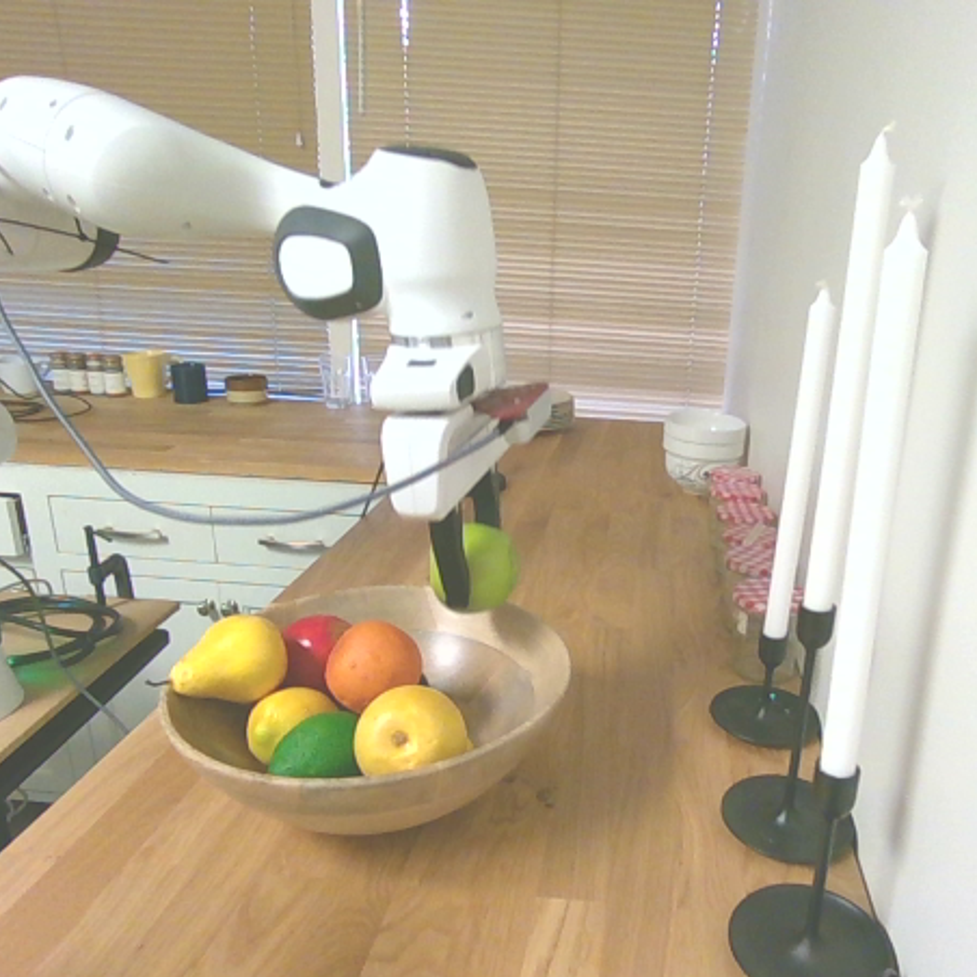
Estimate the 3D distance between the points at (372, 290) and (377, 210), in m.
0.056
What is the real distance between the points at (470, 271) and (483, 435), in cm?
14.0
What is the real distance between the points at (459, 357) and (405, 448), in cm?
7.9
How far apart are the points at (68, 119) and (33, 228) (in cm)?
14.9
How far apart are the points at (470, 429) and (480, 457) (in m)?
0.029
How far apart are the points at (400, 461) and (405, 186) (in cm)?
19.0
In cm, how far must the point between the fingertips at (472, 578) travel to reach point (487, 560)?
3.3
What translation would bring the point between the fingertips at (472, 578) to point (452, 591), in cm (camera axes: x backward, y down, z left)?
4.1, 0.8, 1.0
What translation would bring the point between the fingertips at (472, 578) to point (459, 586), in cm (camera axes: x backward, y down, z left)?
4.5, 0.4, 0.4
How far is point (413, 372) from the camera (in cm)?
59.9
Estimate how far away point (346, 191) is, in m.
0.612
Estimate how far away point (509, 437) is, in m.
0.758
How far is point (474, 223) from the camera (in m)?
0.600
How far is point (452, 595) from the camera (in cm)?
69.8
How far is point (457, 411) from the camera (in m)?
0.612
